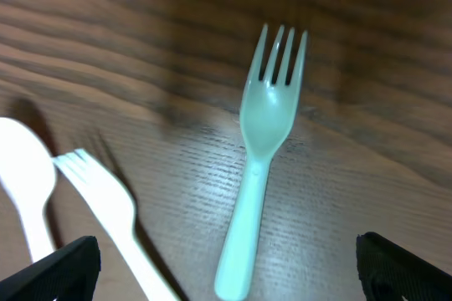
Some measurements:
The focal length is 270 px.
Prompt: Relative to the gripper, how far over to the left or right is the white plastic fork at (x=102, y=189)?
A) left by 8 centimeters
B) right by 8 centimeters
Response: A

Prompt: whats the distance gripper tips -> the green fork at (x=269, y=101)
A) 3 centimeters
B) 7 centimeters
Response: B

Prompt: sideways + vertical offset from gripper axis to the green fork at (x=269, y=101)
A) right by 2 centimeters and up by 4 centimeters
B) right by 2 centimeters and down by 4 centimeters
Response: A

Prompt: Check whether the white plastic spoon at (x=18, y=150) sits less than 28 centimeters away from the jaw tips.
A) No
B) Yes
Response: B

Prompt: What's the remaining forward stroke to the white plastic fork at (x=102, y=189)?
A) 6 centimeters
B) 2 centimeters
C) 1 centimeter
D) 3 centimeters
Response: A

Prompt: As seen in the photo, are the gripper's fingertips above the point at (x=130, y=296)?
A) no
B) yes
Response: B

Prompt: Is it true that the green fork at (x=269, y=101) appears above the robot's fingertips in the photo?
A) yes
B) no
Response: A

